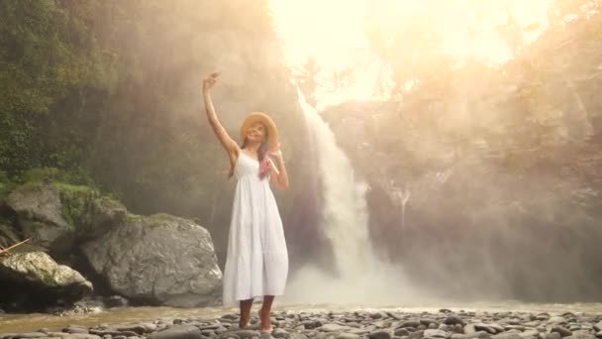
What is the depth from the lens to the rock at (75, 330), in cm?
505.9
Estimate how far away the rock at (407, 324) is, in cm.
486.9
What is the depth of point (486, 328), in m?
4.373
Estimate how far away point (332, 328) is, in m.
4.703
